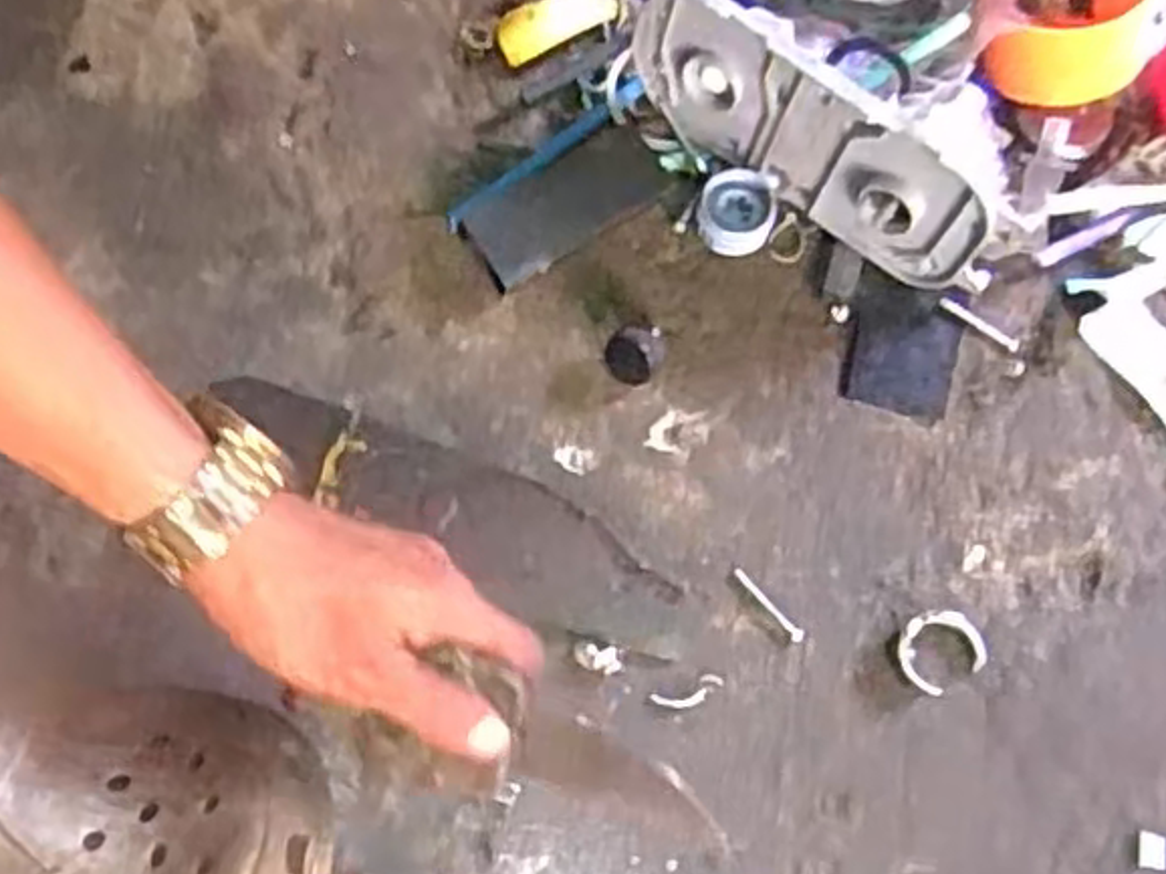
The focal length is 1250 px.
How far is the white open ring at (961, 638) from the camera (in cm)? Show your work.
Edge pixels: (893, 654), (988, 654)
Real size ≈ 4.2 cm
Apparent size = 988 − 893 = 95 px
Distance from the camera = focal length × real size ÷ apparent size = 1250 × 4.2 ÷ 95 = 55.3 cm
